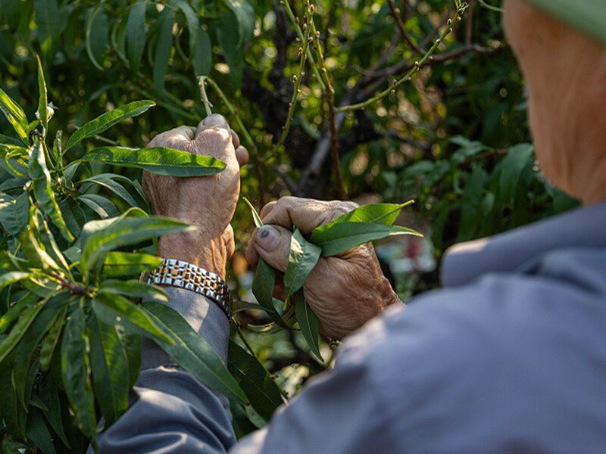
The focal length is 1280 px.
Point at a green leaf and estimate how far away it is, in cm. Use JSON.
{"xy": [157, 160], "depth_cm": 102.3}
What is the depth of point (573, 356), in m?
0.73
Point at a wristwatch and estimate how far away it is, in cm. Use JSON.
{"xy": [192, 281], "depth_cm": 101.1}
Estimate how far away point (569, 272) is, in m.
0.75
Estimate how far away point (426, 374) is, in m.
0.73
